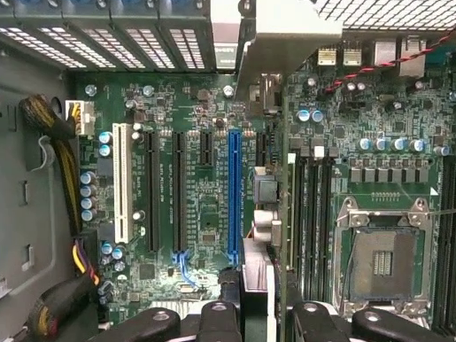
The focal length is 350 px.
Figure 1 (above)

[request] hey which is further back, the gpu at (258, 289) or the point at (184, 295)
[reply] the point at (184, 295)
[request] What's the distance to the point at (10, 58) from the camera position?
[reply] 0.192 meters
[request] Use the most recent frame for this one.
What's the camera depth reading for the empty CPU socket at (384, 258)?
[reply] 0.266 meters
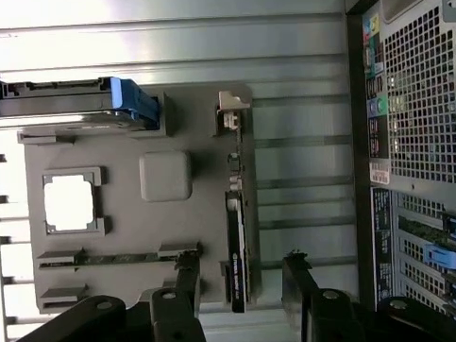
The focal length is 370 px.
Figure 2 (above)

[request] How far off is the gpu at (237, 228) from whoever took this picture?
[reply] 0.283 meters
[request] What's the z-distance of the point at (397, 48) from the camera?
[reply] 0.282 meters
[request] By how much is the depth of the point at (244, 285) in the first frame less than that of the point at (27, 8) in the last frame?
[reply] 0.227 meters
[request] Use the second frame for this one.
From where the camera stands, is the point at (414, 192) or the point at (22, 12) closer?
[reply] the point at (414, 192)
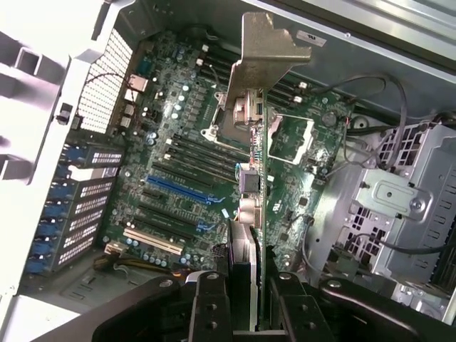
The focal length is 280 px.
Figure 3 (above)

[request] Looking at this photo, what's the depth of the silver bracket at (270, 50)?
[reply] 0.098 meters
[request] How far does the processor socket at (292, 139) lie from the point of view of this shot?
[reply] 0.402 meters
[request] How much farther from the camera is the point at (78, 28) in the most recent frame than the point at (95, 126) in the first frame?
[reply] 0.149 meters
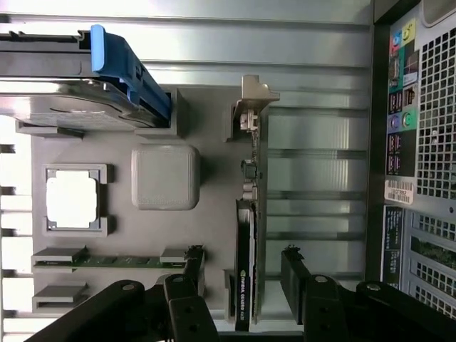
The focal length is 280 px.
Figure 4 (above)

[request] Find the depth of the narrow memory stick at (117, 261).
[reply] 0.249 meters
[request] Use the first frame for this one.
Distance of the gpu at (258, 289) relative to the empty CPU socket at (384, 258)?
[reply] 0.185 meters
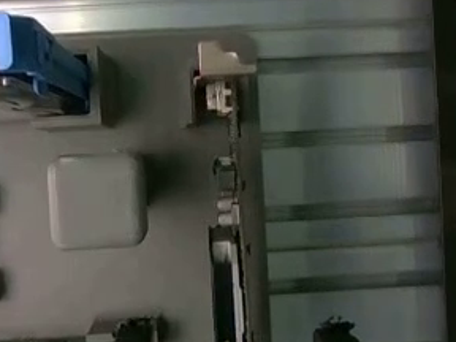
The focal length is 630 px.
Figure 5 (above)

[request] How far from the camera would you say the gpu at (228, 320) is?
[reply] 0.258 meters
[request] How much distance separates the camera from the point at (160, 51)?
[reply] 0.328 meters
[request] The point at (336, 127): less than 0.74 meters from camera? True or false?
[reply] true
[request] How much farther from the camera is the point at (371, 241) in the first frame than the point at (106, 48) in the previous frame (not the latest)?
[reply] 0.164 meters
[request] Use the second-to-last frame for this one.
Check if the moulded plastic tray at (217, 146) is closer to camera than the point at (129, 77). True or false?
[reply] false
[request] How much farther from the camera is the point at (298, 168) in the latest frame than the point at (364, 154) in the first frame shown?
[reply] 0.079 meters
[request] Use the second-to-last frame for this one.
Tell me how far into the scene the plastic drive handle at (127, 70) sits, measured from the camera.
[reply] 0.114 meters
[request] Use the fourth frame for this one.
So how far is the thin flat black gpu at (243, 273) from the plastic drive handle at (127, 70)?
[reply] 0.143 meters
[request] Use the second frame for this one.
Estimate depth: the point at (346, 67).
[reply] 0.350 meters
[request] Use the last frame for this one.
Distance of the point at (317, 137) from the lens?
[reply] 0.339 meters
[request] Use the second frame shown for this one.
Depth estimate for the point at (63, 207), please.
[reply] 0.337 meters
